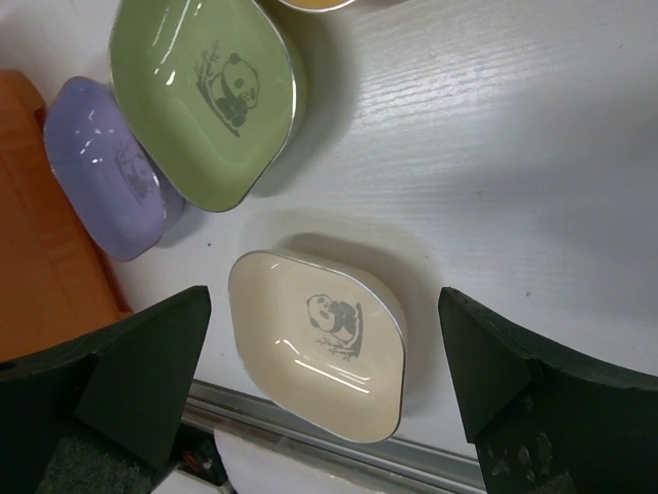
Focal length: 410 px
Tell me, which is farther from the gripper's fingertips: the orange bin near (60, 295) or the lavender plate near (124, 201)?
The orange bin.
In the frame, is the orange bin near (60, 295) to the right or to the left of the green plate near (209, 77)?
Left.
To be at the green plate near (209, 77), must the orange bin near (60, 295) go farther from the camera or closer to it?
Closer.
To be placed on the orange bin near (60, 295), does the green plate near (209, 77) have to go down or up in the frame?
Down.
